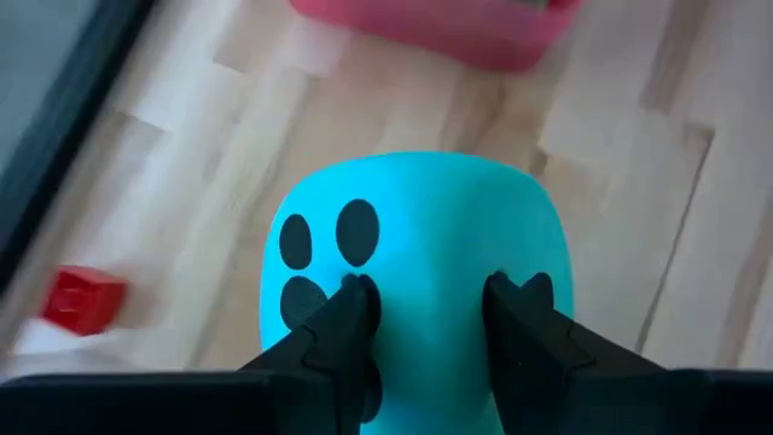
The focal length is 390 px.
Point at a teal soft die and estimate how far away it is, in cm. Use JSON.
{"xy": [419, 219], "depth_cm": 9.4}
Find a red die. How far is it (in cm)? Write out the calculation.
Position in the image: (87, 295)
Endpoints: (73, 332), (96, 270)
Span in pixels = sqrt((96 - 73)^2 + (332 - 270)^2) = 66 px
Real span ≈ 3.6 cm
Depth = focal length * real span / span in pixels = 390 * 3.6 / 66 = 21.3 cm
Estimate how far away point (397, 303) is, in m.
0.093
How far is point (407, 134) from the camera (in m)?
0.235
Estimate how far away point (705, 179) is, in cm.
21.1
